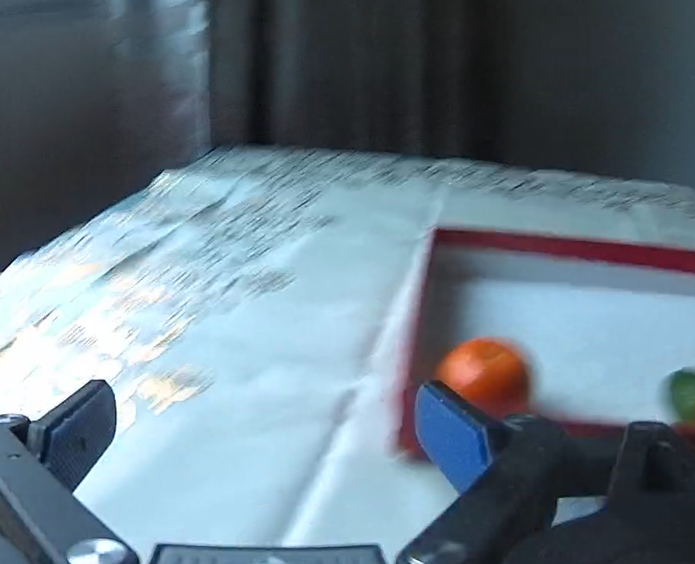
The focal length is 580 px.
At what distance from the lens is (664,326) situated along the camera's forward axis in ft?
1.091

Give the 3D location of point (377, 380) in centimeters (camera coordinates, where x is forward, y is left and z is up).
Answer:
(29.3, -1.6, -5.0)

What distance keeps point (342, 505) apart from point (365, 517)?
0.011m

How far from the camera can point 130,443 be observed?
241mm

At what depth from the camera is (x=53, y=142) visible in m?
0.729

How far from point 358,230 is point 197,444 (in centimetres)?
26.0

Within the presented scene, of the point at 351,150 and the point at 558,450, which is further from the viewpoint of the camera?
the point at 351,150

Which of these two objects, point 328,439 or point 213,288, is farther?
point 213,288

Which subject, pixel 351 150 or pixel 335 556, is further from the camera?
pixel 351 150

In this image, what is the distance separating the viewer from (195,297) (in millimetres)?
364

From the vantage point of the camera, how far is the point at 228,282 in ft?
1.257

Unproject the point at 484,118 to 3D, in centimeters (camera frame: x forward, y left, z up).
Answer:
(132.9, -33.7, 38.6)

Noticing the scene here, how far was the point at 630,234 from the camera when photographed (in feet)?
1.550

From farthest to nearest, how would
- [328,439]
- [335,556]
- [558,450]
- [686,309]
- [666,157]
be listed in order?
1. [666,157]
2. [686,309]
3. [328,439]
4. [558,450]
5. [335,556]

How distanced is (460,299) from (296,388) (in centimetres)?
12.9

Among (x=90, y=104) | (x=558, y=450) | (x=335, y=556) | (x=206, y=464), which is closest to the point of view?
(x=335, y=556)

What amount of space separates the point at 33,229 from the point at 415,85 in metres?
0.682

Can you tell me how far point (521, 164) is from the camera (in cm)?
133.7

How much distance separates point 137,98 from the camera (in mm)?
718

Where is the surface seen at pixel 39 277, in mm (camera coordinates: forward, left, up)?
(377, 222, 1)

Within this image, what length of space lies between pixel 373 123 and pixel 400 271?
595 millimetres

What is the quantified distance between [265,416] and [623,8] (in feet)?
3.956

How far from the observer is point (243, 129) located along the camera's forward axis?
2.451 ft
